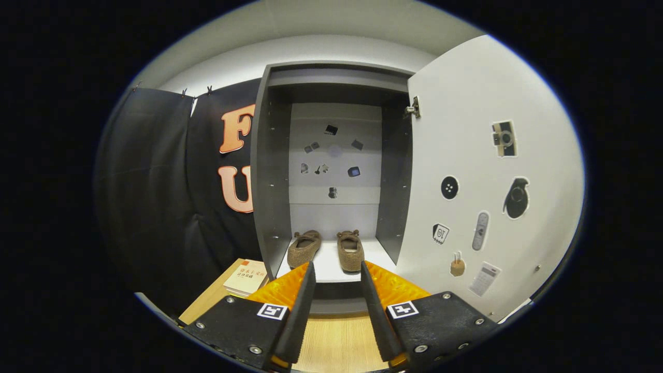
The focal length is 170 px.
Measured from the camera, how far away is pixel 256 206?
32.2 centimetres

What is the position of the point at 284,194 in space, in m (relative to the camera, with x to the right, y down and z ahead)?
(-0.172, 0.003, 0.547)

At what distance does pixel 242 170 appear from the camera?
0.77 meters

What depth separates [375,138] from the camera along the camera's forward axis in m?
0.62

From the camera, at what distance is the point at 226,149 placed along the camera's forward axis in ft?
2.46

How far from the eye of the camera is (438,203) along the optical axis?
25.8 cm

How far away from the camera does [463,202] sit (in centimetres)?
19.8

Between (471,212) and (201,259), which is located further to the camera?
(201,259)

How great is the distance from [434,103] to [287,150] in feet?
1.60

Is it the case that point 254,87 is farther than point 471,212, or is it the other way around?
point 254,87

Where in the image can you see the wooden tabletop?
(336, 342)

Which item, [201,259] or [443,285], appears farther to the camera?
[201,259]

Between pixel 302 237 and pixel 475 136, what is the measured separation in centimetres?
51.9

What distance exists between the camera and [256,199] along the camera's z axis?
31.8cm

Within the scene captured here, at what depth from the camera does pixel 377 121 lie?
1.978ft

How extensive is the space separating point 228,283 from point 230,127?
0.88 metres

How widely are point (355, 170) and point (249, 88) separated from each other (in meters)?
0.82

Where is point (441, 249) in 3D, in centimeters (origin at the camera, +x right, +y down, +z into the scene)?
(18.2, 11.2, 23.8)
